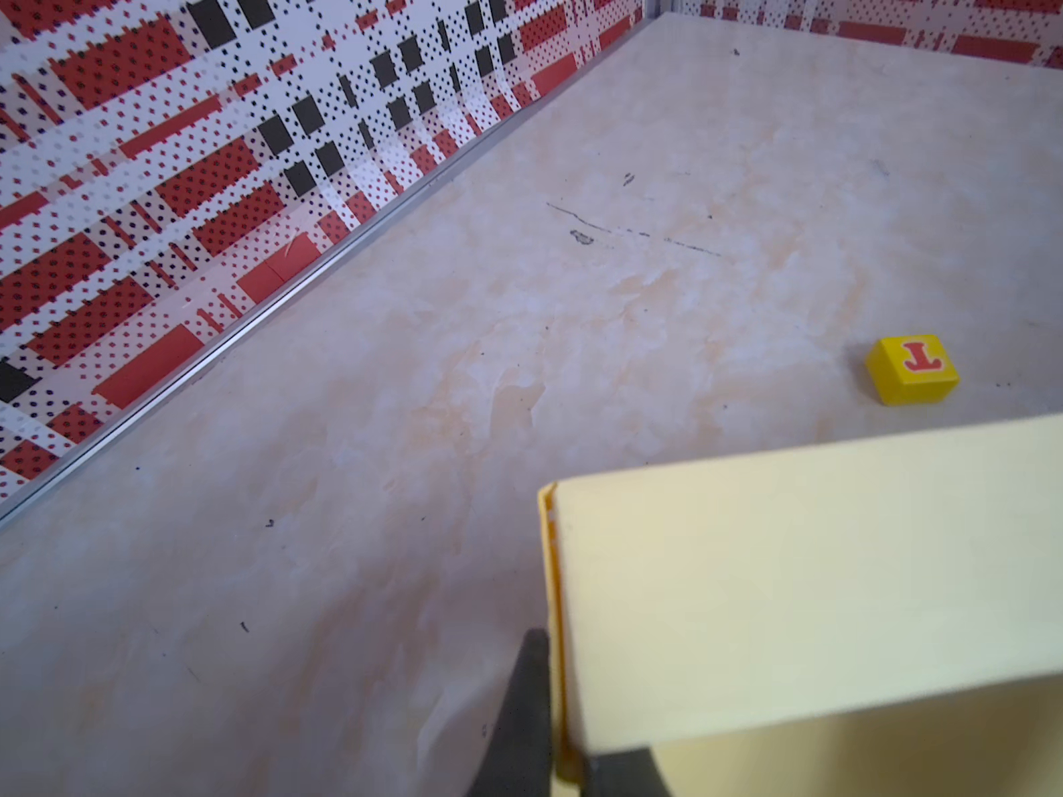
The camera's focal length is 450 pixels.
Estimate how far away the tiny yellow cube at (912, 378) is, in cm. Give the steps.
True span ≈ 3.2 cm
Edges: (909, 337), (914, 403)
Span in the image = √((914 − 909)² + (403 − 337)²) = 66 px
Depth = focal length × true span / span in the image = 450 × 3.2 / 66 = 21.8 cm
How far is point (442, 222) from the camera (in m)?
0.373
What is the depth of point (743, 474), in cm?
8.3
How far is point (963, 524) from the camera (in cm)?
7.7
